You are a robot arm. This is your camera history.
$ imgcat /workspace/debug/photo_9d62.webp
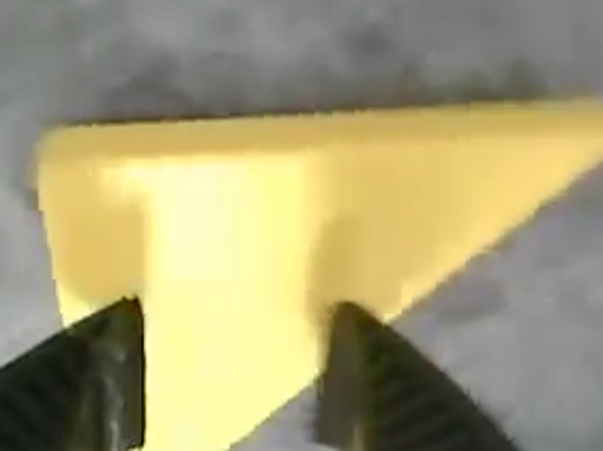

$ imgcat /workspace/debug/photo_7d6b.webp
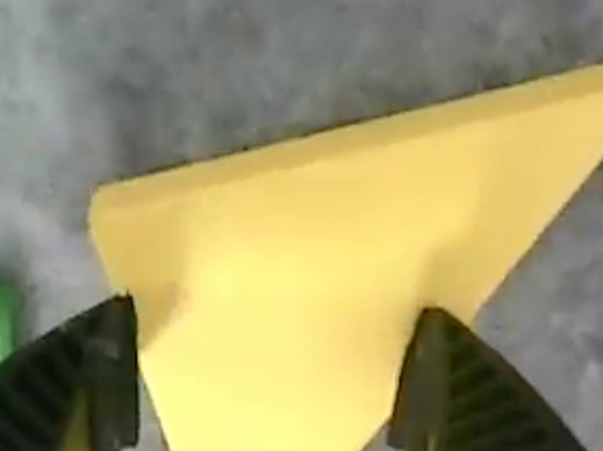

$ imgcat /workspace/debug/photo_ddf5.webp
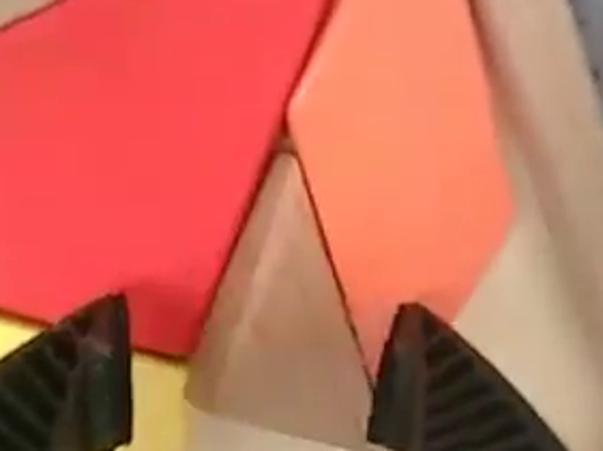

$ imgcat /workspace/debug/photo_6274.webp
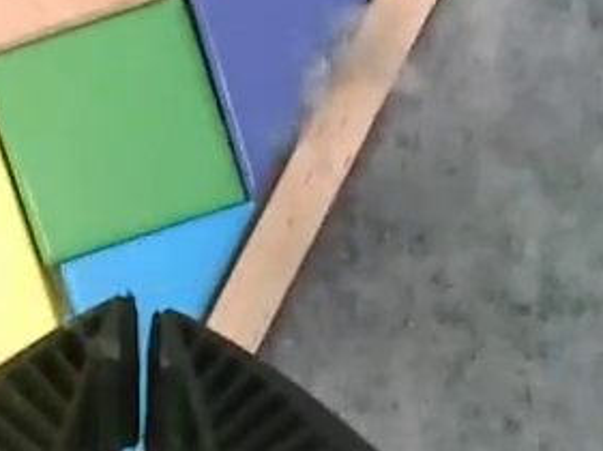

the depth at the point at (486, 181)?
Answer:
17.3 centimetres
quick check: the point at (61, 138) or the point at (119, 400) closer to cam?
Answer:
The point at (119, 400)
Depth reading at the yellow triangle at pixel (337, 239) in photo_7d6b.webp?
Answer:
11.9 centimetres
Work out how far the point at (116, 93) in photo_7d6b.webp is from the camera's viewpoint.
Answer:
11.9 centimetres
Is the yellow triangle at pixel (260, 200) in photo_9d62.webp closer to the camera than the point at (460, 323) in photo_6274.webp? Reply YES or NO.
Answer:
YES
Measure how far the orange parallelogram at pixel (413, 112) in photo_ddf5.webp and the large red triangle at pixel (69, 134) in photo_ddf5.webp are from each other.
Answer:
4.6 centimetres
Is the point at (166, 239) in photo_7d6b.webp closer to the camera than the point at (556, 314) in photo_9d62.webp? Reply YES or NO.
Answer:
YES
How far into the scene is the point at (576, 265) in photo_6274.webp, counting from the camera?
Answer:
17.5 centimetres
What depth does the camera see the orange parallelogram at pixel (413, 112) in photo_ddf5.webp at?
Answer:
13.2 centimetres
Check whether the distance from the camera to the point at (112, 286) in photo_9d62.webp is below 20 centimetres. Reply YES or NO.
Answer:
YES
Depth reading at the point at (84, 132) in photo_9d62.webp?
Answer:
11.9 centimetres
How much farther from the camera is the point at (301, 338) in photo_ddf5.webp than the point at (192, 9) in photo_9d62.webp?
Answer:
2.1 centimetres
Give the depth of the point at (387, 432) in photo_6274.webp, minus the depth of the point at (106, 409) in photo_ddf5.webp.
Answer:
6.1 centimetres
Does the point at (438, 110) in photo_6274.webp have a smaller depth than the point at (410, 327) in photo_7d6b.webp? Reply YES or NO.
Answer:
NO
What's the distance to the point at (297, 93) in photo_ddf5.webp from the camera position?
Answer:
12.8 centimetres
